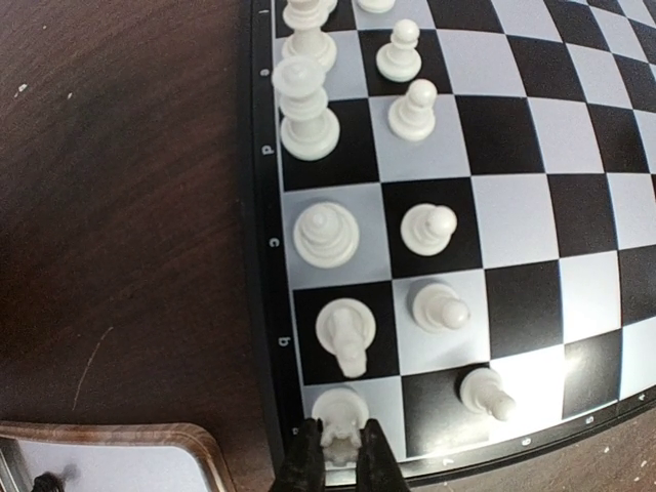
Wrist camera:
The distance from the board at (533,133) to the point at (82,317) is 20.3 cm.
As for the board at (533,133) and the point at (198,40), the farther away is the point at (198,40).
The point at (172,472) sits 12.0 cm from the camera.
